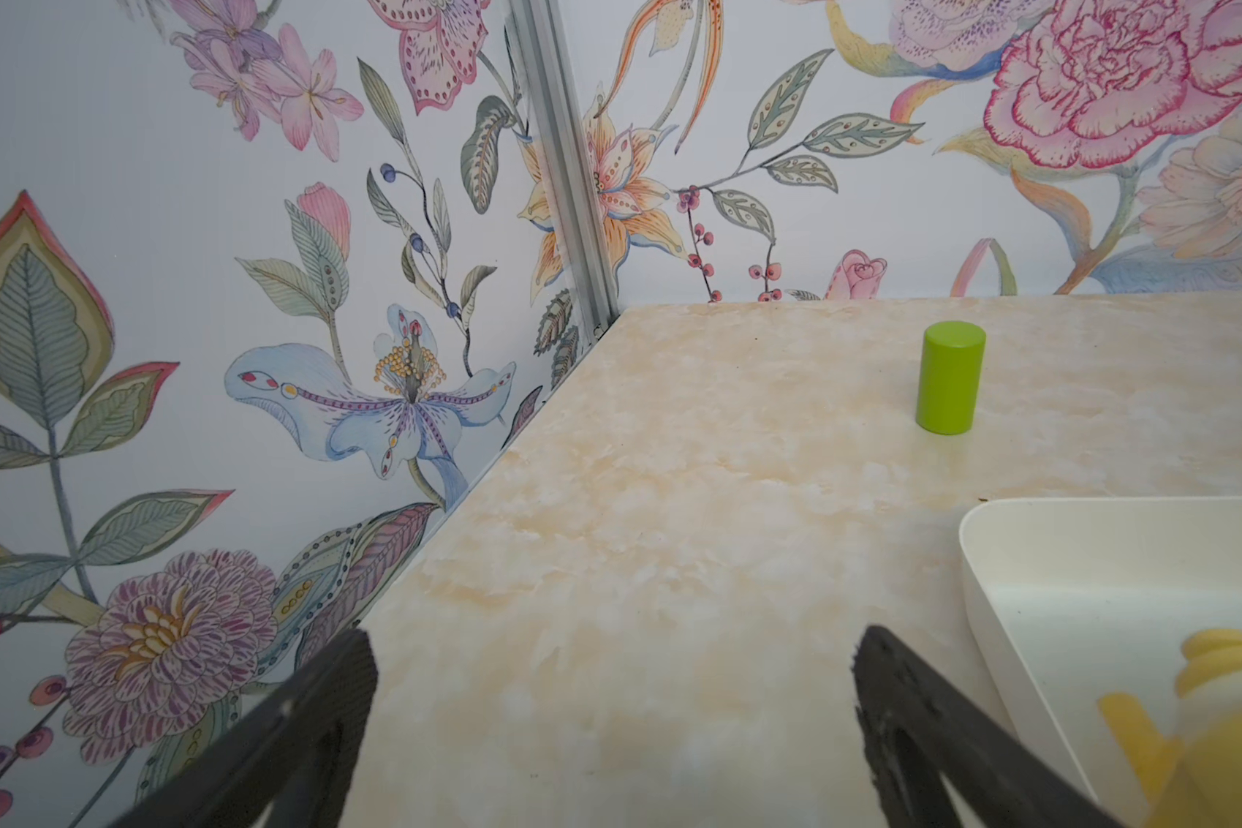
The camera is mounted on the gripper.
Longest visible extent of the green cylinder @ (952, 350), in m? 0.062 m, roughly.
